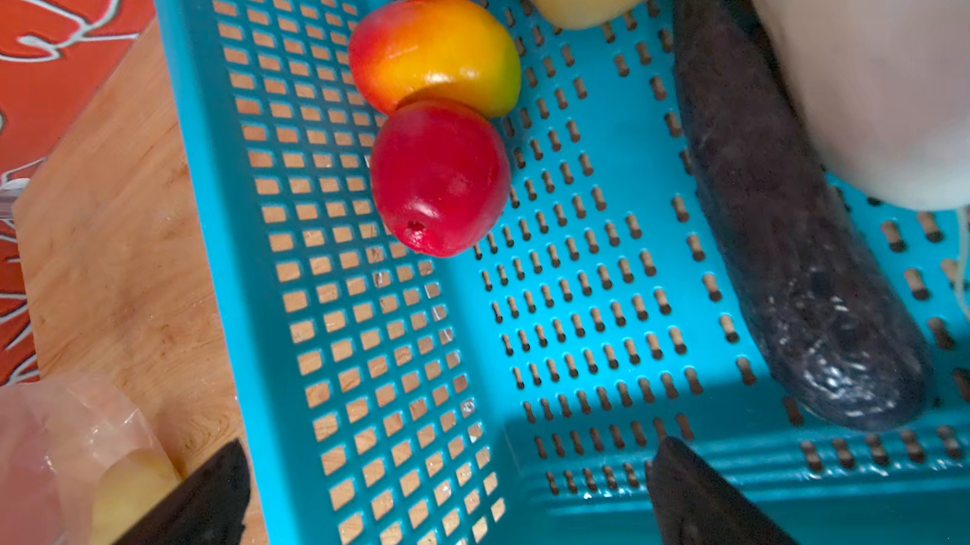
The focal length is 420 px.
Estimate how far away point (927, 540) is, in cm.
12.6
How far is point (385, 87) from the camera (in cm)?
18.5
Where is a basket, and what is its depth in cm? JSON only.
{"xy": [465, 395], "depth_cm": 19.5}
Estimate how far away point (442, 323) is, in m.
0.201
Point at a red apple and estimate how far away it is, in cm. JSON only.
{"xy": [440, 164], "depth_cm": 15.9}
